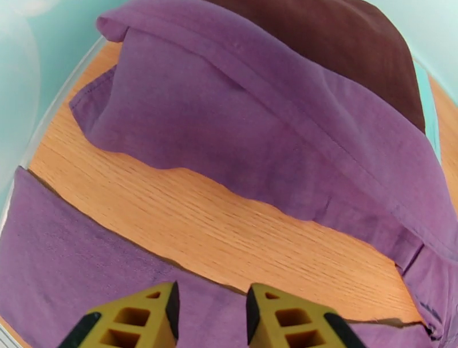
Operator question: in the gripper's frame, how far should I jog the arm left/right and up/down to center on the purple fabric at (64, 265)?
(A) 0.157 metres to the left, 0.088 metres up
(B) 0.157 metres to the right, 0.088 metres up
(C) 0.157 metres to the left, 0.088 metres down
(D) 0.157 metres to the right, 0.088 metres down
C
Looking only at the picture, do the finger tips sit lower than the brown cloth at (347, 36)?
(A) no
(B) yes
B
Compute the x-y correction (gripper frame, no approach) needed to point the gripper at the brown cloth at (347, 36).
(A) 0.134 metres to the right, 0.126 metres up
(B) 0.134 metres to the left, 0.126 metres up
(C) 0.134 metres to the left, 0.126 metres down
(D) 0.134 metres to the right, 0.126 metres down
A
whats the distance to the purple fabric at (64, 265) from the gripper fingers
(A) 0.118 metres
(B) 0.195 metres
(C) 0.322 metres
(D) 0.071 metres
B
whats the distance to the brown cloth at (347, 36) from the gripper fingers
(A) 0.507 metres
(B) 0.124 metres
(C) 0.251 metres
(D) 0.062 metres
C
